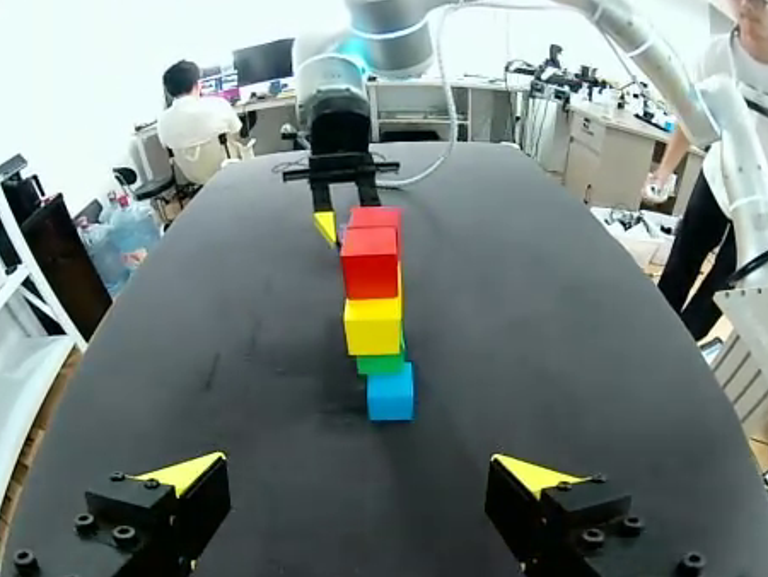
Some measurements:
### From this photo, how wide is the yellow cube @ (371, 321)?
About 3.0 cm

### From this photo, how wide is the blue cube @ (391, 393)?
About 3.0 cm

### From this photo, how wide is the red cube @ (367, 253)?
About 3.0 cm

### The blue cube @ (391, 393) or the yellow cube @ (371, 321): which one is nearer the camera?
The yellow cube

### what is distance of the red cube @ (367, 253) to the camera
About 18.9 cm

